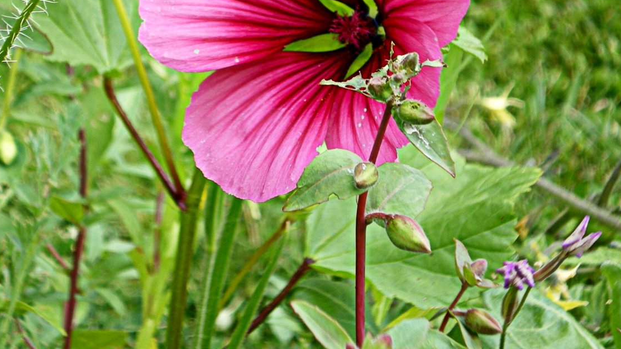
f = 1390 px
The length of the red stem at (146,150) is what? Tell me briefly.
Looks like 44 millimetres.
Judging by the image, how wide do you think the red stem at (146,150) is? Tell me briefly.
About 2 millimetres.
